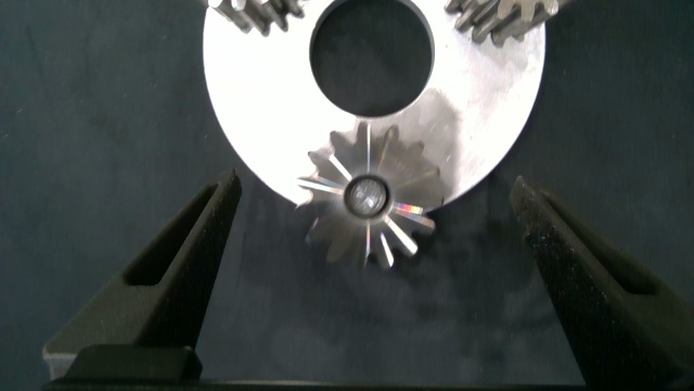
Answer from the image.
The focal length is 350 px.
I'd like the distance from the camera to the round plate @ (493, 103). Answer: Around 14.5 cm.
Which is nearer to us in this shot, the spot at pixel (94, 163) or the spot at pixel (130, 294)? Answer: The spot at pixel (130, 294).
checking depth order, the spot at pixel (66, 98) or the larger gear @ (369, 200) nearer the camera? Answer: The larger gear @ (369, 200).
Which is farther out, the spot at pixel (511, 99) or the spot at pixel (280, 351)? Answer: The spot at pixel (280, 351).
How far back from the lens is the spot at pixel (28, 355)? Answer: Around 17.8 cm.
